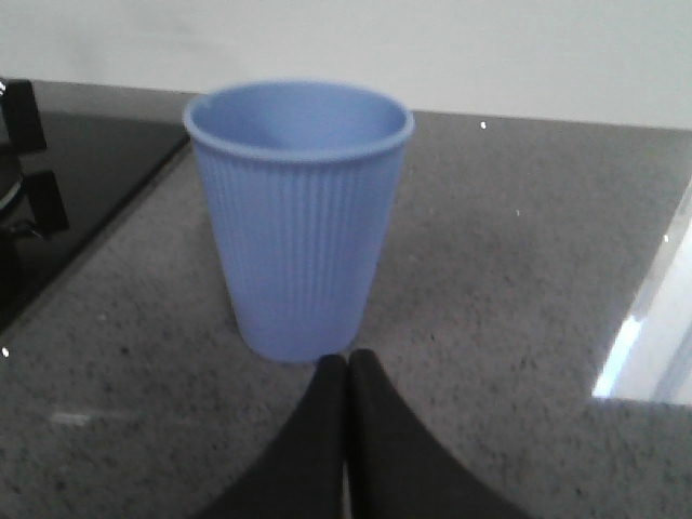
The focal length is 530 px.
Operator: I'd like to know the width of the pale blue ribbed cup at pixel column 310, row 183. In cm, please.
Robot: about 6.9 cm
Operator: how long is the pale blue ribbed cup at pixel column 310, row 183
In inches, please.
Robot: about 4.5 in
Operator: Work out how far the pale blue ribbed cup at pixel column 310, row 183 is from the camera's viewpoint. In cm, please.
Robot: about 16.7 cm
